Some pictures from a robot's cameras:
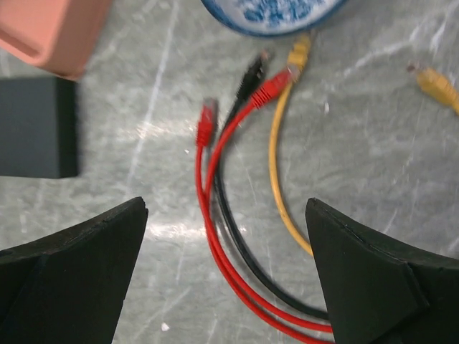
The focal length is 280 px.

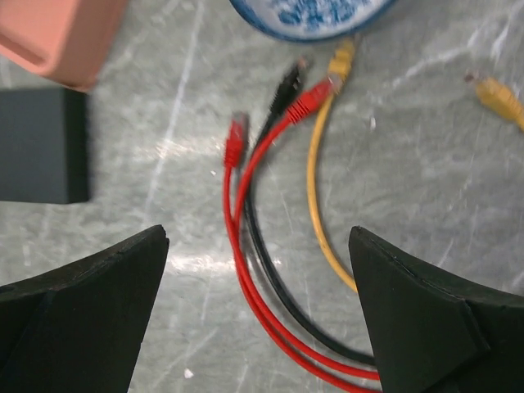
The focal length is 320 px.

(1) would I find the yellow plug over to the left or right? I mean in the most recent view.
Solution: right
